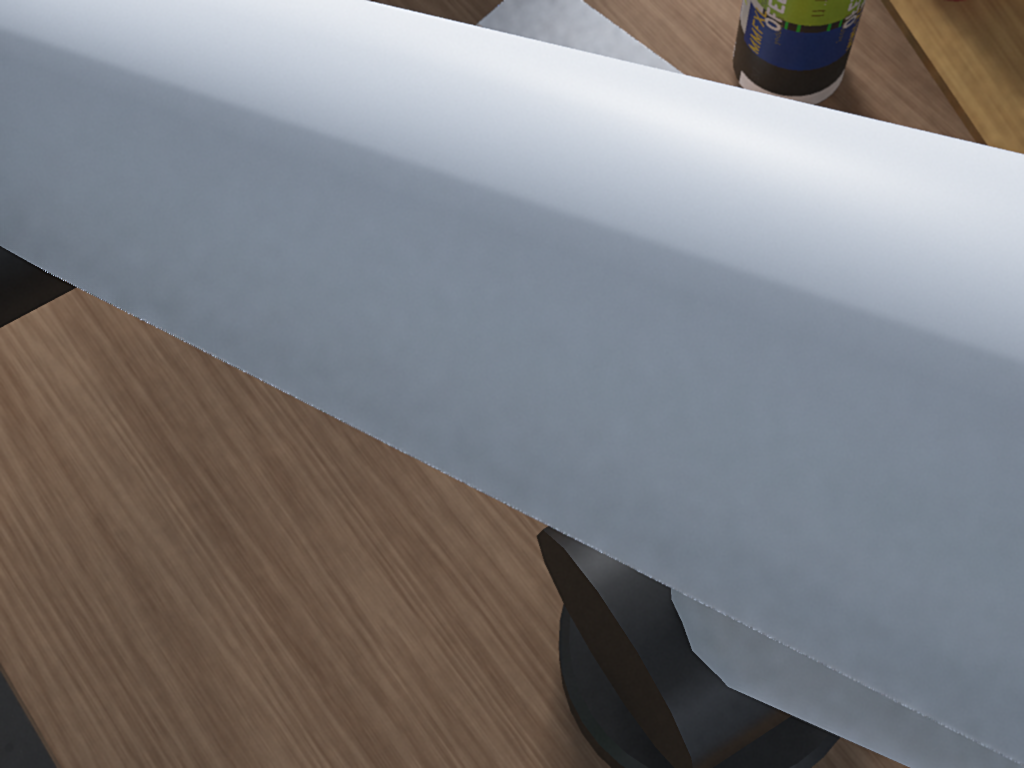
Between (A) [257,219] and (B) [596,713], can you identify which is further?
(B) [596,713]

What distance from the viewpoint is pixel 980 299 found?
13.3cm

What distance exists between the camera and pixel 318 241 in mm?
183

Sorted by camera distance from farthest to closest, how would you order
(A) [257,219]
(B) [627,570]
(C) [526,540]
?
(C) [526,540]
(B) [627,570]
(A) [257,219]

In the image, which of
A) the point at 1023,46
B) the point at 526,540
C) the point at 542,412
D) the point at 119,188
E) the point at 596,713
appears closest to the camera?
the point at 542,412

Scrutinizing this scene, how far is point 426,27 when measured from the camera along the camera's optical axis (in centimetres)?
19.9

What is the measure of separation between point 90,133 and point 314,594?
359 millimetres

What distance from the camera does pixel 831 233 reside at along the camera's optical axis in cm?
14.5

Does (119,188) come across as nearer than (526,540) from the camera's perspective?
Yes

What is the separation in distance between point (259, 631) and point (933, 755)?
359 millimetres

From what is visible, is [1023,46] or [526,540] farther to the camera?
[1023,46]

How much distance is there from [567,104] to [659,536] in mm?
56

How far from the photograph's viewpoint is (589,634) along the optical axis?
1.422 feet

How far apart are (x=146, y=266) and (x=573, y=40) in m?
0.438

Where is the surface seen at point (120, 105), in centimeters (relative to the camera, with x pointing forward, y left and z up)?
(21.2, 6.2, 4.4)

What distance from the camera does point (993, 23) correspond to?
642mm

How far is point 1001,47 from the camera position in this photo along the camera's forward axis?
2.087 feet

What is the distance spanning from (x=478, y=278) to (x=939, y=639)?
6.9 centimetres

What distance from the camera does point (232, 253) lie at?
19.6 cm

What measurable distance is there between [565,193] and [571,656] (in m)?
0.361

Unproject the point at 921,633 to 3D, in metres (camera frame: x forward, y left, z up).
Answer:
(0.136, -0.042, -0.025)

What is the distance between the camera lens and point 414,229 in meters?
0.174

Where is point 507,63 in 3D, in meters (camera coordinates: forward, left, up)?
(0.184, 0.001, 0.044)
